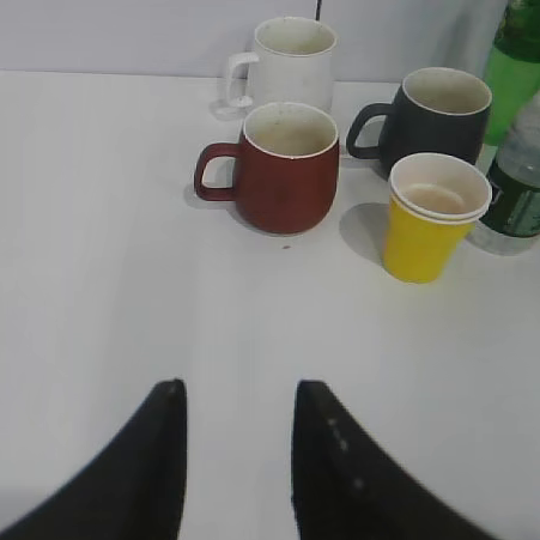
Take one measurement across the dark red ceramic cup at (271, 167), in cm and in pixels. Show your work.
Actual span ≈ 10.7 cm
Edges: (246, 219), (303, 105)
Span in the image = sqrt((303 - 246)^2 + (219 - 105)^2) = 127 px
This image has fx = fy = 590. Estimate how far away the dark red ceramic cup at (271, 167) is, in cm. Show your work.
Distance = focal length * actual span / span in the image = 590 * 10.7 / 127 = 49.7 cm
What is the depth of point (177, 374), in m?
0.40
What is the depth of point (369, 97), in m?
0.66
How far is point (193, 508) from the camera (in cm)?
34.3
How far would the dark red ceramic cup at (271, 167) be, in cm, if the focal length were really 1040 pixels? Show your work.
Distance = focal length * actual span / span in the image = 1040 * 10.7 / 127 = 87.6 cm
